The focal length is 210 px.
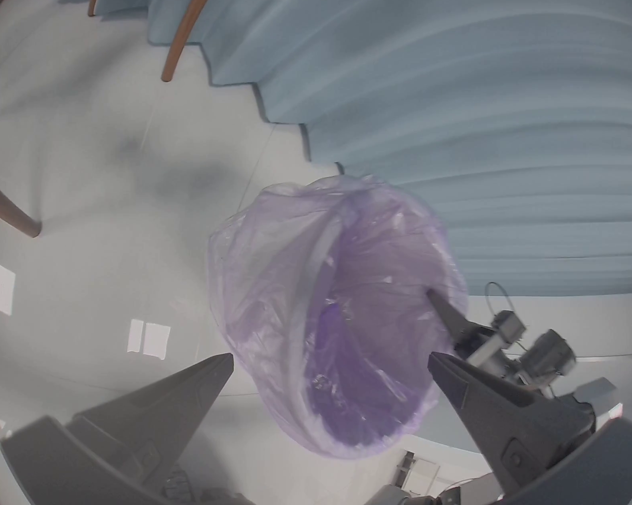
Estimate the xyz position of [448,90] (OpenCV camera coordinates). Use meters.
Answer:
(0.286, -0.362, 0.334)

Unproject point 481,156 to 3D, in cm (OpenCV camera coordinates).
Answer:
(47.4, -28.1, 46.3)

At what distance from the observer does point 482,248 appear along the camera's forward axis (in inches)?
35.82

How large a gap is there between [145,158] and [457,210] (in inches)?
39.35

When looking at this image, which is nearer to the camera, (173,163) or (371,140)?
(173,163)

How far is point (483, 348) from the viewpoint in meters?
0.170

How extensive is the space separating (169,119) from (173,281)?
0.356m

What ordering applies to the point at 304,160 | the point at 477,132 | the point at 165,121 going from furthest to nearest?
the point at 304,160 → the point at 477,132 → the point at 165,121

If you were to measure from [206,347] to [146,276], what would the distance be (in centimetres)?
20.0

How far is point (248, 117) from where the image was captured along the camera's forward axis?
0.510 m

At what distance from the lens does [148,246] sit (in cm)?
34.0

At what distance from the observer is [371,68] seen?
33.2cm

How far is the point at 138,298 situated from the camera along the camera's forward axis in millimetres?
319

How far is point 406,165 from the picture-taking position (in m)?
0.622

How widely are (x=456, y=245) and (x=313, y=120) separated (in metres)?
0.938

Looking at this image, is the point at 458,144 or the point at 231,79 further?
the point at 458,144

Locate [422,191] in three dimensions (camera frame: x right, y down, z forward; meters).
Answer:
(0.399, -0.234, 0.712)

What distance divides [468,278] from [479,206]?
928 mm

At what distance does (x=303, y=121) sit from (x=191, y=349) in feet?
2.221

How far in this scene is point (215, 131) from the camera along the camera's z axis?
17.42 inches

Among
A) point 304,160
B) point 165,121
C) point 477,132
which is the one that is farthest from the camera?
point 304,160

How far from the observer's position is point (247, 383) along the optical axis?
471 mm

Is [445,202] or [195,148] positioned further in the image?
[445,202]
